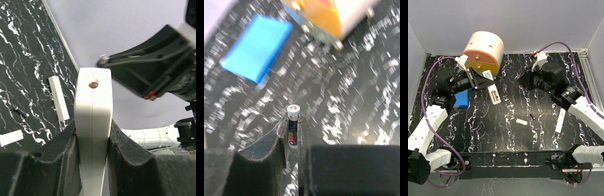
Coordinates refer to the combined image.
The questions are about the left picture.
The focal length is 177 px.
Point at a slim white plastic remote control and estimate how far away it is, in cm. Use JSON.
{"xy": [92, 102], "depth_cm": 8.7}
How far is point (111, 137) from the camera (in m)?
0.098
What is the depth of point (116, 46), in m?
0.757
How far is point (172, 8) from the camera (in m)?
0.628
